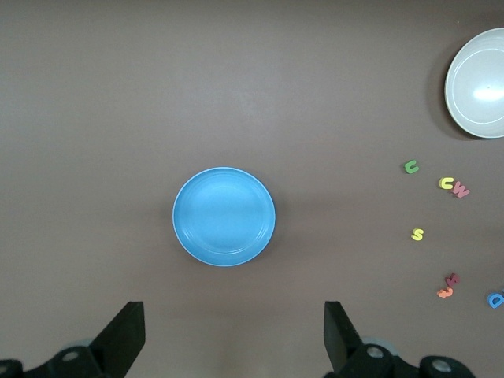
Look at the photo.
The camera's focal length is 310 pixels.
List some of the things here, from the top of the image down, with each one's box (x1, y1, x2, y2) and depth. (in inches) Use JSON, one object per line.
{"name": "white plate", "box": [445, 28, 504, 138], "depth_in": 22.9}
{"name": "blue plate", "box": [172, 167, 276, 266], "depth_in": 24.0}
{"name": "yellow letter", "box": [439, 177, 454, 190], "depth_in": 24.1}
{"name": "pink letter", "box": [452, 181, 470, 198], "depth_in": 24.2}
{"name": "yellow letter", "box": [411, 228, 424, 241], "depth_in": 24.7}
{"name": "orange letter", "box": [437, 287, 453, 298], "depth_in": 25.7}

